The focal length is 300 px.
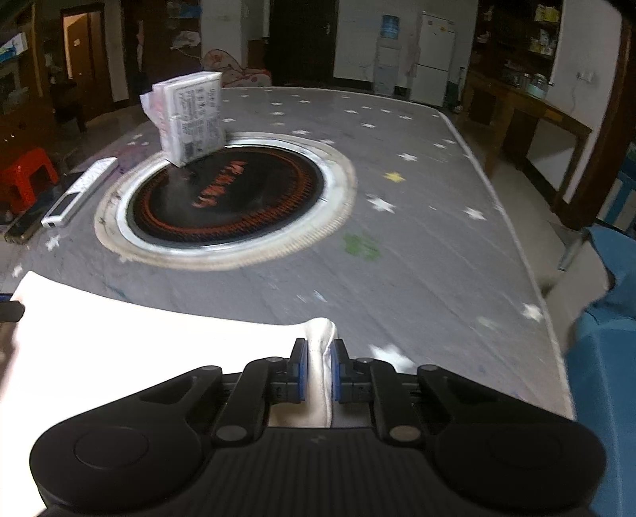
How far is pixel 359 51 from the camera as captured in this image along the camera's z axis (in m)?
3.37

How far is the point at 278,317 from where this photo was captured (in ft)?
0.64

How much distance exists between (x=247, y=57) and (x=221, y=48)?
1.300 feet

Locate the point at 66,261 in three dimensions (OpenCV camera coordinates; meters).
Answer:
(-0.251, -0.014, 0.216)

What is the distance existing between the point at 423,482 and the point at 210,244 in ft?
0.79

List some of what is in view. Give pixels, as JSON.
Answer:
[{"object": "blue cloth", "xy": [608, 366]}, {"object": "red stool", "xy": [26, 177]}]

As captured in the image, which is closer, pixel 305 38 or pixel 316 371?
pixel 316 371

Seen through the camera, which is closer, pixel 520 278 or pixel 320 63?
pixel 520 278

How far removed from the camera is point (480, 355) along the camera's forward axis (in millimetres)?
178

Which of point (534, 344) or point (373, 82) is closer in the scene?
point (534, 344)

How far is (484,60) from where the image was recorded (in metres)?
2.76

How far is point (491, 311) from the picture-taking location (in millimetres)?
205

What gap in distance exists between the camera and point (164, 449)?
0.155 feet

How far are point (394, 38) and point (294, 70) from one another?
1569 mm

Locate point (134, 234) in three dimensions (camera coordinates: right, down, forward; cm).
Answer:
(-18.2, -4.1, 25.1)

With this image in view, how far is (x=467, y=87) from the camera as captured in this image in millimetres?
1777

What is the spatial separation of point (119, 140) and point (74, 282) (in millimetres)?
416

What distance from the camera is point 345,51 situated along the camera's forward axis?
3402mm
